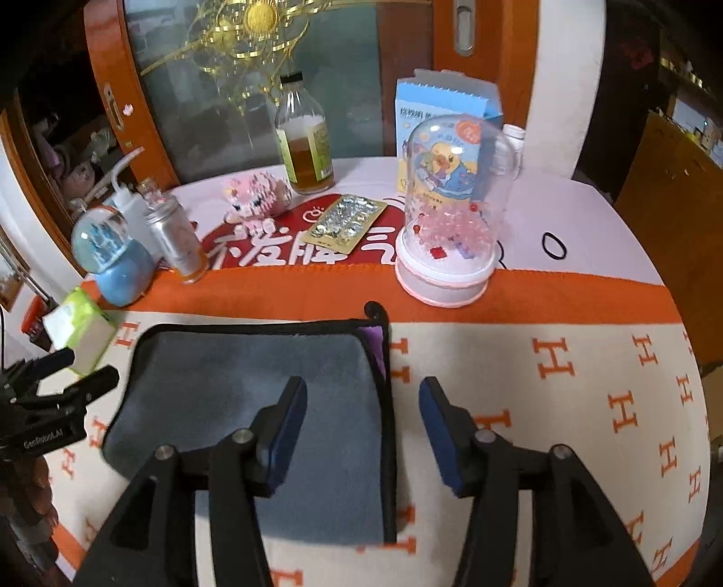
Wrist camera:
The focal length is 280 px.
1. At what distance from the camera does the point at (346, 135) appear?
~497 mm
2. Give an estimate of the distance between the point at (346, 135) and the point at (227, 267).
~382 mm
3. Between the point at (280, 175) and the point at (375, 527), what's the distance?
~533 mm
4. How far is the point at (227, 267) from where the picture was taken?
~328 mm
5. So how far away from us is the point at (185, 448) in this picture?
~188 mm
